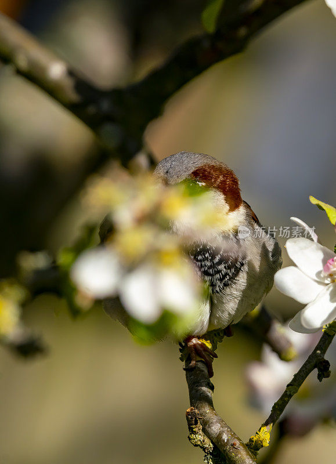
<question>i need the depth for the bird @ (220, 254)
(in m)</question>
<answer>Roughly 0.333 m</answer>
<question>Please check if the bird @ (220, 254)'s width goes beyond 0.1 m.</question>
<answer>Nope</answer>
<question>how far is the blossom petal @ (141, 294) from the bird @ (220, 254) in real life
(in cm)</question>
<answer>Roughly 8.5 cm</answer>
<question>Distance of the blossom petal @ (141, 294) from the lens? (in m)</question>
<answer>Roughly 0.254 m</answer>
